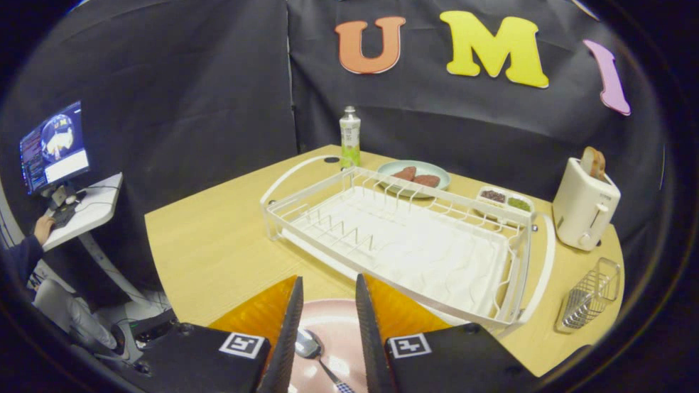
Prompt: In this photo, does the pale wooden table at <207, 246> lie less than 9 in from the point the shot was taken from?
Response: no

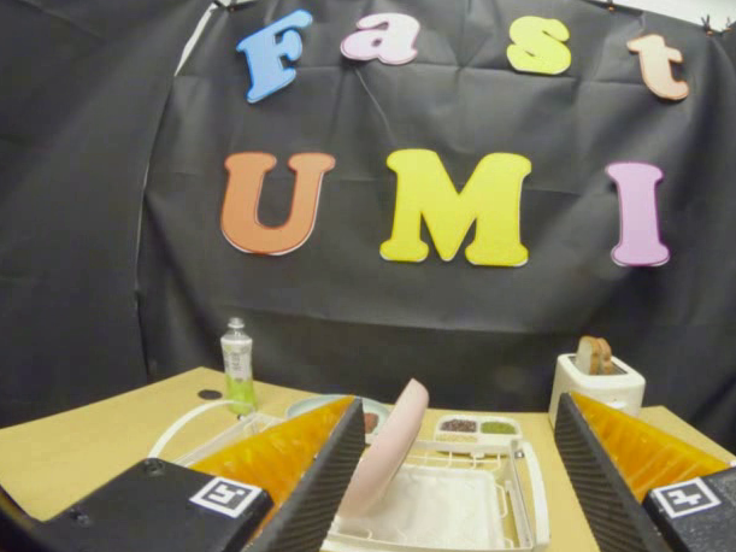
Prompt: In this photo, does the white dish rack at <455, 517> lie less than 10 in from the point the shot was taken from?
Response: no

